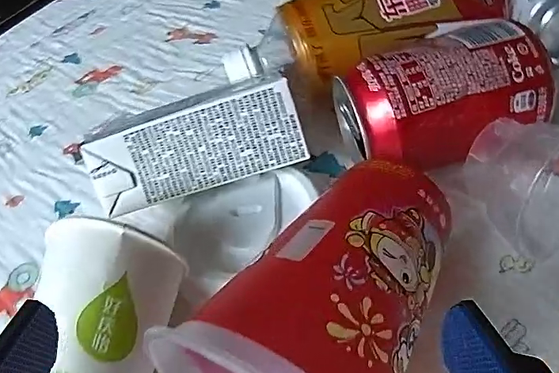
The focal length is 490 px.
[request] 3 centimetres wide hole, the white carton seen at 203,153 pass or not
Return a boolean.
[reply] false
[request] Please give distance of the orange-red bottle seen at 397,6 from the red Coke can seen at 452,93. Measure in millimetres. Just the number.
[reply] 81
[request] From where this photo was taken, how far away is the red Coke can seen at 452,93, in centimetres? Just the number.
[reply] 20.9
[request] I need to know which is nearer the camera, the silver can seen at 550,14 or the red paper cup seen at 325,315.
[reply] red paper cup
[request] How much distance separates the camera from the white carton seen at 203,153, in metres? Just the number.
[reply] 0.232
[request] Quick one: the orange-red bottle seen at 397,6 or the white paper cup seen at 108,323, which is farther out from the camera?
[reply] orange-red bottle
